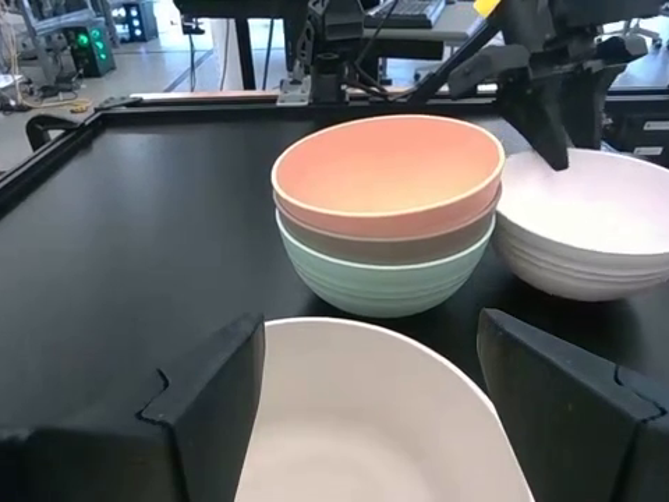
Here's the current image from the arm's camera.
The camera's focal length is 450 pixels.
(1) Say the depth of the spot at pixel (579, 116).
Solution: 38.2 centimeters.
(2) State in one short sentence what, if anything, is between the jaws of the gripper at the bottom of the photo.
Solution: A whitish bowl is between the gripper's jaws.
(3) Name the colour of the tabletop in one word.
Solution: Black.
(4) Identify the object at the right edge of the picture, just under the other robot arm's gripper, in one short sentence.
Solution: It is a pale pinkish-white bowl.
